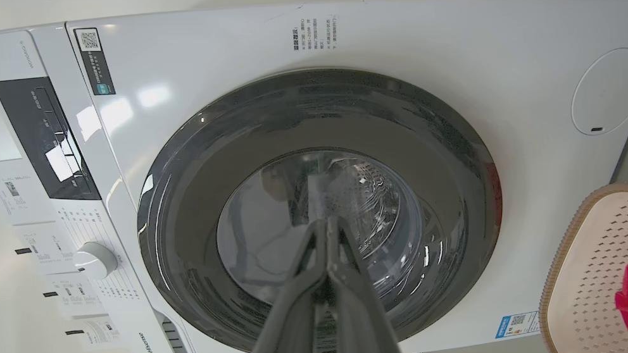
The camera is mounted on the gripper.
Width across the white control knob, please. I need it in cm. Tell me briefly. Answer: I'd put it at 5.8 centimeters.
What's the distance to the white washer from the camera position, in cm? Tell me briefly. Answer: Around 40.5 centimeters.
